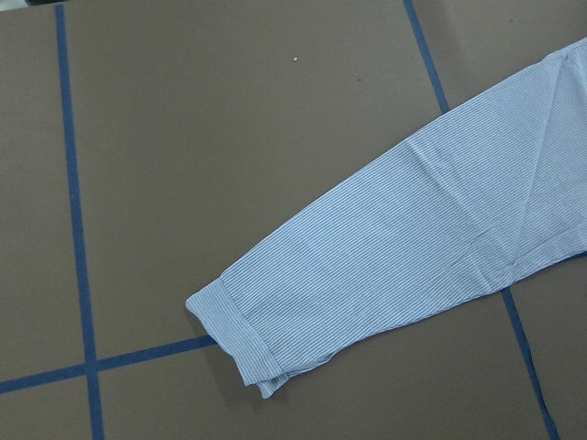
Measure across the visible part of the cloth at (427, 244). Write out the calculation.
True size ≈ 16.9 cm
Edge pixels: (378, 158), (461, 303)
Size in the image = √((461 - 378)² + (303 - 158)²) = 167 px
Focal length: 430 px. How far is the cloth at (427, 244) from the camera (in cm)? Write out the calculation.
Depth = focal length × true size / size in the image = 430 × 16.9 / 167 = 43.5 cm
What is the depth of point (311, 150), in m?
0.452
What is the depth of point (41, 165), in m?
0.428
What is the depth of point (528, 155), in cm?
46.4
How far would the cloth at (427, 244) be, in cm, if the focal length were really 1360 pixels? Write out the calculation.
Depth = focal length × true size / size in the image = 1360 × 16.9 / 167 = 137.6 cm
